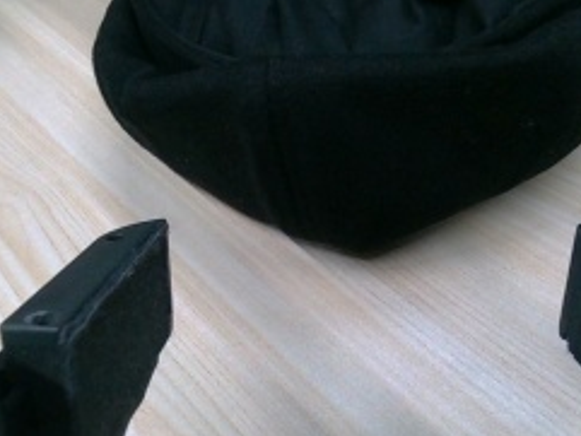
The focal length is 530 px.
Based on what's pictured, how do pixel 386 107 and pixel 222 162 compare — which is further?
pixel 222 162

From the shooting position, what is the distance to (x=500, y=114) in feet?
0.472

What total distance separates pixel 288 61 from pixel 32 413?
0.328 ft

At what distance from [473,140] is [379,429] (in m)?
0.084

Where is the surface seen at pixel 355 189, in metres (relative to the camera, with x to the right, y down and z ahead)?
(0.019, -0.008, 0.151)

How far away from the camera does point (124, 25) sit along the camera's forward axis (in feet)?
0.637

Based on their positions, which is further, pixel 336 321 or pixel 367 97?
pixel 336 321

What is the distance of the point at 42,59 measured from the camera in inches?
10.58

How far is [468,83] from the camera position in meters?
0.137

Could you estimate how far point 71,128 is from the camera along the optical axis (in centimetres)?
23.1

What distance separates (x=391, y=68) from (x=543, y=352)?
90 mm

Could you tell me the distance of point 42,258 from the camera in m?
0.188

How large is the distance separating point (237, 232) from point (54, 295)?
115 mm

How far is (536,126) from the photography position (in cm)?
14.9

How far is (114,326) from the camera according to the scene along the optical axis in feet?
0.247

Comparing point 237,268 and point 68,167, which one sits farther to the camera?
point 68,167

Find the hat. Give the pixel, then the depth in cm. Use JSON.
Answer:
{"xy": [372, 75], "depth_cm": 13.2}

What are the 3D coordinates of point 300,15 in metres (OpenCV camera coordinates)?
(0.004, -0.074, 0.191)
